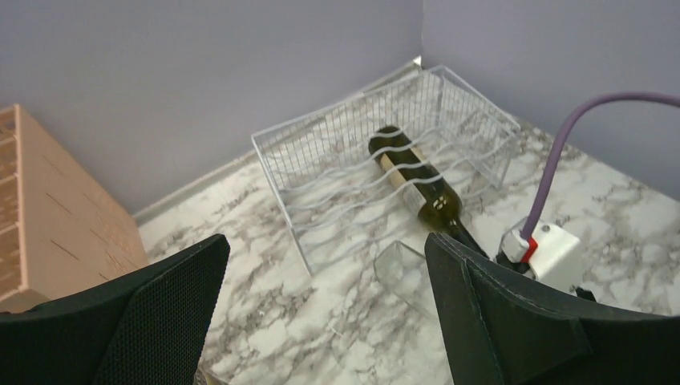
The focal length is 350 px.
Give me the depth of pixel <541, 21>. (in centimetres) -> around 63.9 cm
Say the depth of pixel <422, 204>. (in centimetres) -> around 54.1 cm
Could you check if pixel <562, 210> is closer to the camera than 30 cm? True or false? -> false
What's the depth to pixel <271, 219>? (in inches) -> around 25.1 in
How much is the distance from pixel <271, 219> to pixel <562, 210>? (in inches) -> around 19.9 in
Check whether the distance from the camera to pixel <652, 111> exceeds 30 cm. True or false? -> true
